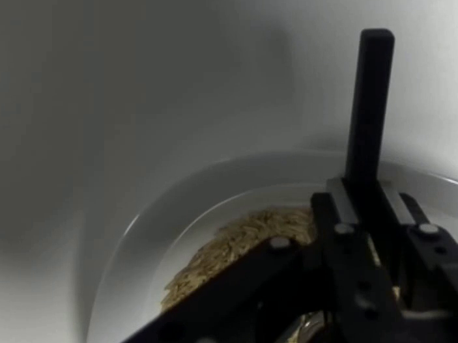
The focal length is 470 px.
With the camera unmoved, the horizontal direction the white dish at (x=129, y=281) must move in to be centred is right.
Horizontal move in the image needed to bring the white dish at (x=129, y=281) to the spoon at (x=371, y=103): right.
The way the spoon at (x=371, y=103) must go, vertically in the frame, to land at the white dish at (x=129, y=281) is down.
